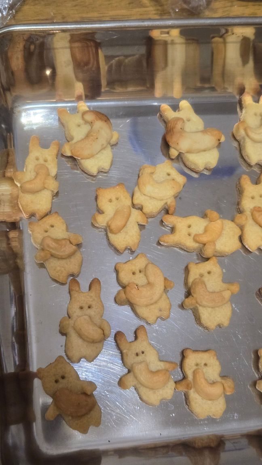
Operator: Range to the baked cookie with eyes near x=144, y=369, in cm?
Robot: It's about 30.8 centimeters away.
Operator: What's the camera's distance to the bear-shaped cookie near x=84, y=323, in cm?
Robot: It's 31.3 centimeters away.
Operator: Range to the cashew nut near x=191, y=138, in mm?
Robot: Its depth is about 350 millimeters.
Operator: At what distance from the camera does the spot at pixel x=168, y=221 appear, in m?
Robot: Maybe 0.339 meters.
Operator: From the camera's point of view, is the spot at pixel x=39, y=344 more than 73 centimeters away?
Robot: no
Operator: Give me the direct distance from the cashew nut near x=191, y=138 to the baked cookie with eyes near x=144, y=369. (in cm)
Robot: Approximately 13.6 centimeters.
